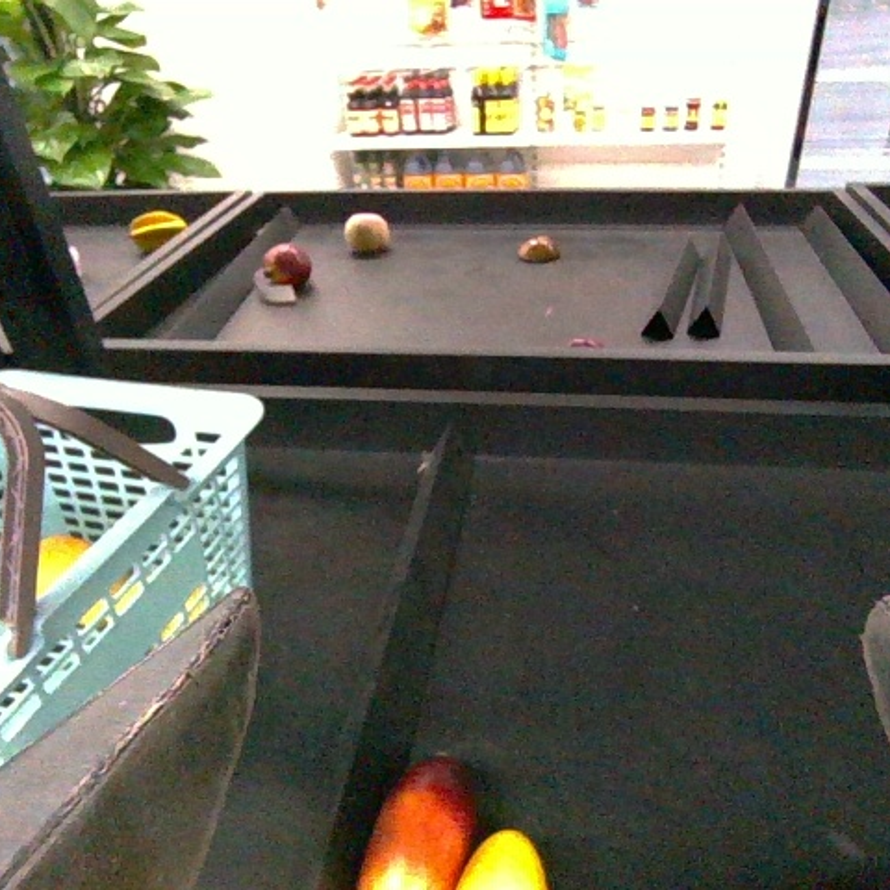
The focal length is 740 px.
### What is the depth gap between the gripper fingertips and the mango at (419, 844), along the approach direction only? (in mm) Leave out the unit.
182

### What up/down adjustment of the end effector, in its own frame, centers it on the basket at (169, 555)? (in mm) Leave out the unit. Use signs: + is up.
-214

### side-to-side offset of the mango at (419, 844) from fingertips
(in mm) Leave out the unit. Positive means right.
-56

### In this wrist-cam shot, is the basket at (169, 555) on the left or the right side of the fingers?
left

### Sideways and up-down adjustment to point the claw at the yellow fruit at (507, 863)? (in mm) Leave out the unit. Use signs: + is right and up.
-5, -351

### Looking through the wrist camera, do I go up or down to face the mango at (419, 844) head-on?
down

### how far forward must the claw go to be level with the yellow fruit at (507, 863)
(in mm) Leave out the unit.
175

